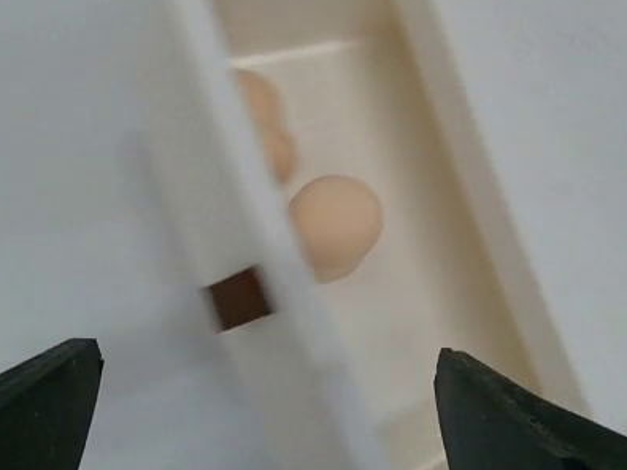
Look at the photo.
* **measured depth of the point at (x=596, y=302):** 28.2 cm
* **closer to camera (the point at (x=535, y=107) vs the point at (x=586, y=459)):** The point at (x=586, y=459)
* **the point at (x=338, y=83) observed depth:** 34.4 cm
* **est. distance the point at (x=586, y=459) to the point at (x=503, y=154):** 20.1 cm
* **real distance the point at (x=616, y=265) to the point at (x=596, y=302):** 2.7 cm
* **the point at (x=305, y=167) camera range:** 32.4 cm
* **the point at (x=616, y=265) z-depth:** 29.7 cm
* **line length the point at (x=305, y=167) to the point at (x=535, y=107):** 11.3 cm
